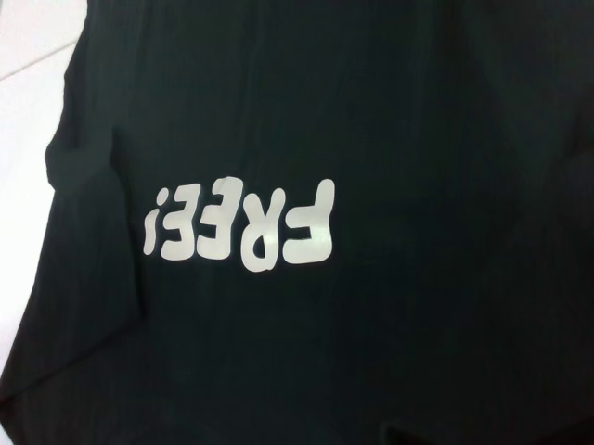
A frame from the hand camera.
<question>Distance of pixel column 131, row 19 relative to the shirt at column 418, row 121 (inches)? Format: JSON</question>
<answer>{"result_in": 13.2}</answer>
<question>I want to know how far pixel column 132, row 389 is from the camera. (in inches) Format: JSON</question>
<answer>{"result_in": 15.0}</answer>
<question>Let me check the distance from pixel column 553, row 38 to pixel column 155, row 31. (in inches) Format: JSON</question>
<answer>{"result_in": 13.1}</answer>
<question>Is pixel column 186, row 287 set back farther from the camera than the shirt at column 418, row 121? Format: JSON</question>
<answer>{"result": true}</answer>
